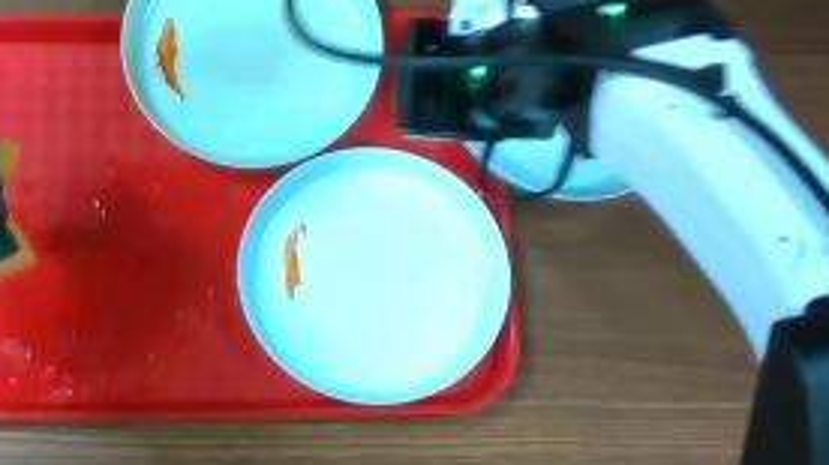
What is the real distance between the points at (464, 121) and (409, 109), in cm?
3.3
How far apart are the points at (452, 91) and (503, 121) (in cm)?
3.7
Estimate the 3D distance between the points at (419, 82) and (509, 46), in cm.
5.7
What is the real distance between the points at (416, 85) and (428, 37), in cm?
2.8
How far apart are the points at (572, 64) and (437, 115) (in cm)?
16.0
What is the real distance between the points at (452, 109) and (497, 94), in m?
0.042
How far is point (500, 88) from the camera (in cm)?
75.5
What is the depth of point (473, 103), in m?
0.784
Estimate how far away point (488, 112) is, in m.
0.779
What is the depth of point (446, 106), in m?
0.795
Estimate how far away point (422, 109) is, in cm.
78.9
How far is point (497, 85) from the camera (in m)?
0.755
